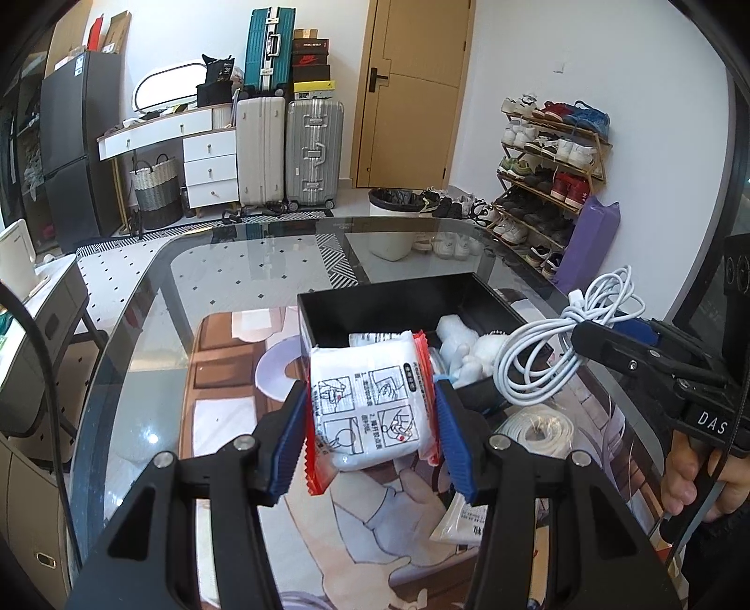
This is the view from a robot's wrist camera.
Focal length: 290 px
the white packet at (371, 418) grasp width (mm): 43
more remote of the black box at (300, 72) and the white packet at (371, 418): black box
